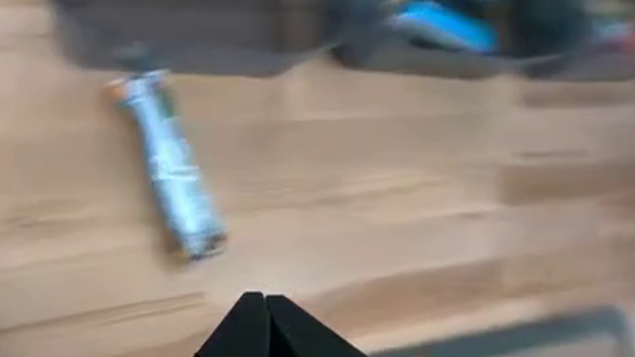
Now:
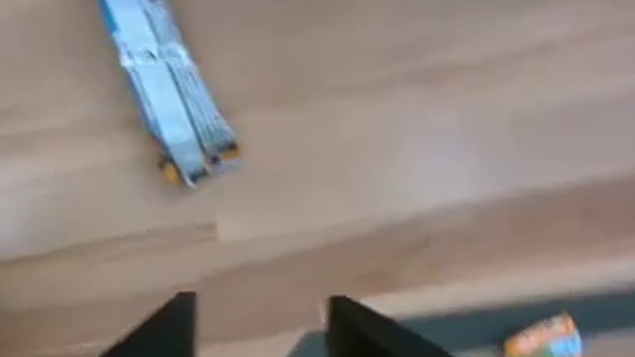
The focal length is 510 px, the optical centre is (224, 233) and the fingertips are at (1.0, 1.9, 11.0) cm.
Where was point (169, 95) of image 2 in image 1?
[187, 200]
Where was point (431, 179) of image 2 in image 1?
[338, 266]
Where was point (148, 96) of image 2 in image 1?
[174, 199]
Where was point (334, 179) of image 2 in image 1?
[284, 263]
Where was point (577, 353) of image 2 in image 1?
out of view
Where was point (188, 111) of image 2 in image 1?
[197, 212]
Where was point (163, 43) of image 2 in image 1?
[187, 165]
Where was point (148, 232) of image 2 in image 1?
[157, 299]
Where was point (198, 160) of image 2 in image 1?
[201, 246]
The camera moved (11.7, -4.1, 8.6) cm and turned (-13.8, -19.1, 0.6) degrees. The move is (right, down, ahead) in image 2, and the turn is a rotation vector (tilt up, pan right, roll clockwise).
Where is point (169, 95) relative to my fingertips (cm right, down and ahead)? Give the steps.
Match in image 1: (187, 200)
Lens distortion: small
Without the rotation = (187, 200) rotated by (13.8, 19.1, -0.6) degrees = (362, 67)
Disparity in x = 362 - 169 = 193 px
Pixels from centre = 362 - 224 = 138 px
Depth = (focal length * move right - pixels from centre * move ahead) / disparity = (510 * 11.7 - 138 * 8.6) / 193 = (5967 - 1186.8) / 193 = 4780.2 / 193 = 24.8 cm
Right of the camera = (x - centre x) * depth / focal length = (169 - 224) * 24.8 / 510 = -2.7 cm
Down from the camera = (y - centre y) * depth / focal length = (95 - 233) * 24.8 / 510 = -6.7 cm
Offset = (right, down, depth) - fingertips = (-2.7, -6.7, 24.8) - (1.0, 1.9, 11.0) = (-3.7, -8.6, 13.8) cm
Between the fingers? no
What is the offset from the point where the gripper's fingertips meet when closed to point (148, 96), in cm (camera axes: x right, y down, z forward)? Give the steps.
Match in image 1: (174, 199)
Lens distortion: small
Without the rotation = (174, 199) rotated by (13.8, 19.1, -0.6) degrees = (348, 67)
Disparity in x = 348 - 148 = 200 px
Pixels from centre = 348 - 224 = 124 px
Depth = (focal length * move right - pixels from centre * move ahead) / disparity = (510 * 11.7 - 124 * 8.6) / 200 = (5967 - 1066.4) / 200 = 4900.6 / 200 = 24.5 cm
Right of the camera = (x - centre x) * depth / focal length = (148 - 224) * 24.5 / 510 = -3.7 cm
Down from the camera = (y - centre y) * depth / focal length = (96 - 233) * 24.5 / 510 = -6.6 cm
Offset = (right, down, depth) - fingertips = (-3.7, -6.6, 24.5) - (1.0, 1.9, 11.0) = (-4.7, -8.5, 13.5) cm
Between the fingers? no
